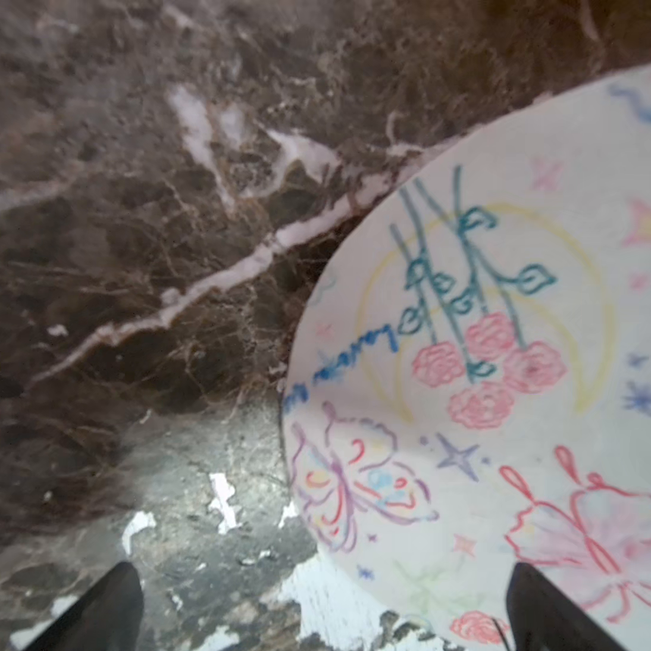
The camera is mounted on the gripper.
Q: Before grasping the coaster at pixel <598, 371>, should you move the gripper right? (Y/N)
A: Y
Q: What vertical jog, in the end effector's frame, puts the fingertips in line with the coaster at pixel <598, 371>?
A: up: 1.7 inches
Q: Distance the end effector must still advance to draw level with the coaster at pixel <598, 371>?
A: 0.7 inches
